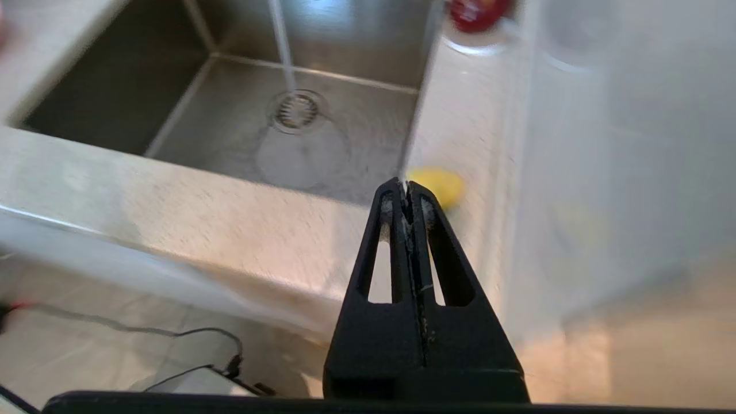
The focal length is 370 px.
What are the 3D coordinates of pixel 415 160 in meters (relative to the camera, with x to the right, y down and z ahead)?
(0.052, -0.056, 0.444)

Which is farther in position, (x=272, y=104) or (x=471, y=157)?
(x=272, y=104)

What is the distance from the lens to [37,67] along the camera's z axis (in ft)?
1.750

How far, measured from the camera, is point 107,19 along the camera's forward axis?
58.2 cm

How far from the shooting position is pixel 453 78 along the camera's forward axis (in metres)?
0.514

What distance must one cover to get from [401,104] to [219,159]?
1.246 feet

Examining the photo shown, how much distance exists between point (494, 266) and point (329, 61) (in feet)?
1.809

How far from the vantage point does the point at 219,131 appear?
0.740 metres

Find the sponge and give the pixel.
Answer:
[440,186]

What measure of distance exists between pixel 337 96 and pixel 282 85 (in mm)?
125

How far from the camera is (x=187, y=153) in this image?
71.2 centimetres

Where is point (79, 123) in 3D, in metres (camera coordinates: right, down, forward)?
(-0.444, -0.125, 0.553)

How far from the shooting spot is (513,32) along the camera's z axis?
0.518 metres

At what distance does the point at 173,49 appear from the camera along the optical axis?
701 millimetres

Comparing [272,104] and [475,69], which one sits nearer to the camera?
[475,69]

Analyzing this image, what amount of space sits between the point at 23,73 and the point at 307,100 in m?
0.448

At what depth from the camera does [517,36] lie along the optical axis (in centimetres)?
51.5
